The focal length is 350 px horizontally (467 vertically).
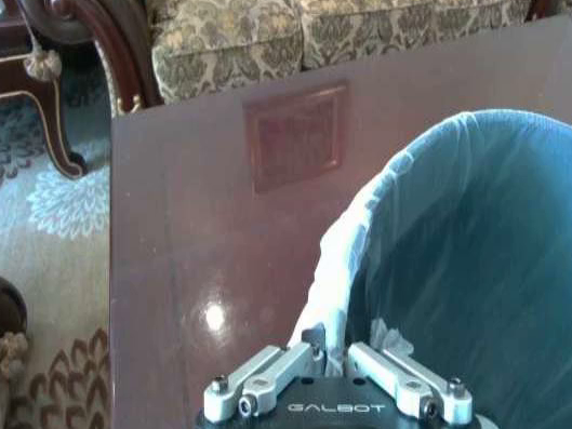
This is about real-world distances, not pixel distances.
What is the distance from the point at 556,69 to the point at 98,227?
5.089ft

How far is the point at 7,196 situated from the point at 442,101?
1.607 metres

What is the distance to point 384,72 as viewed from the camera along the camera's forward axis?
943 mm

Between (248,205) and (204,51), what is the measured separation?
689 mm

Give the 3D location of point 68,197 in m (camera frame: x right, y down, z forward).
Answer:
(-0.849, -0.050, 1.419)

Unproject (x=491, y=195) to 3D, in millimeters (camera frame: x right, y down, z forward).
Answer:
(137, -10, 226)

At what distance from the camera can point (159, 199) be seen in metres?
0.700

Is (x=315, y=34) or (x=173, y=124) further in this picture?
(x=315, y=34)

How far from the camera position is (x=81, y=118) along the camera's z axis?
1680mm

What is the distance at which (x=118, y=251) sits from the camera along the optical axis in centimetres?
60.0

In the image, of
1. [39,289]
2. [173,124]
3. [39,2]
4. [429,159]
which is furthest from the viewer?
[39,289]

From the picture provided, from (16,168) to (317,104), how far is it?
4.481ft

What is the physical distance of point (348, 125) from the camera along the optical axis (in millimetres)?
815

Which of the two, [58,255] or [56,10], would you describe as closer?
[56,10]

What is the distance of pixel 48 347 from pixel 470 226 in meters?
1.241

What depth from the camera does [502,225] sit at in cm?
23.3

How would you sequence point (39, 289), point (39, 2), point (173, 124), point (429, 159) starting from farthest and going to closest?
point (39, 289) > point (39, 2) > point (173, 124) > point (429, 159)

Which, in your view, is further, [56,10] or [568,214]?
[56,10]

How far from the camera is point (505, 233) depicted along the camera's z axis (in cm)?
23.5

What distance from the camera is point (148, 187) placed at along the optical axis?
2.358 ft

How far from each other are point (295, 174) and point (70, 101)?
1.500m

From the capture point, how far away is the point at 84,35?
1.133 m

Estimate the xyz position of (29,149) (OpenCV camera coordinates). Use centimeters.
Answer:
(-110.5, -21.0, 157.7)
